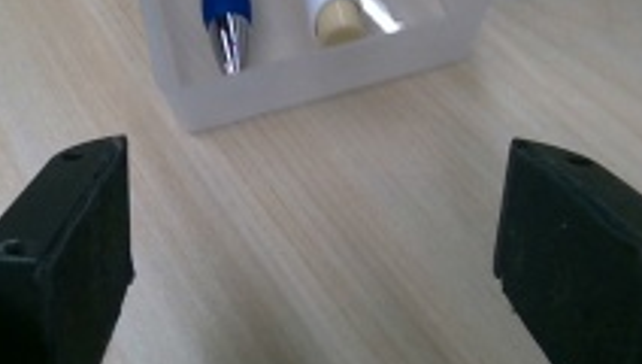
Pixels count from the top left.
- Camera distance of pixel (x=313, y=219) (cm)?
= 14.1
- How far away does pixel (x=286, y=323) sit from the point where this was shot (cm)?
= 13.3
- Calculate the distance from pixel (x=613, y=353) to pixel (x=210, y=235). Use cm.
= 8.3
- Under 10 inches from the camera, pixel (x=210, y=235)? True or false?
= True.
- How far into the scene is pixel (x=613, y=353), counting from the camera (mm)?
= 78
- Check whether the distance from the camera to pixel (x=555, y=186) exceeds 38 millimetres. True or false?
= True.
